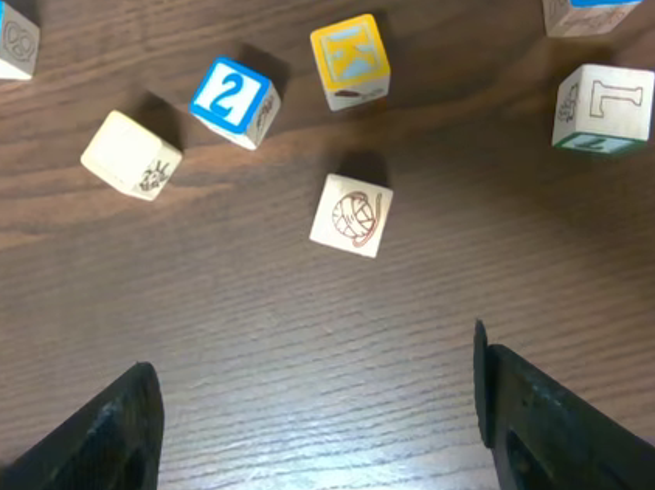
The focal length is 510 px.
(1) what depth is the pale-topped wooden cube near column 354, row 202 at
Use centimetres.
Solution: 22.1 centimeters
(2) Would you mind estimating how wide the pale-topped wooden cube near column 354, row 202 is, in centimetres?
Solution: 3.0 centimeters
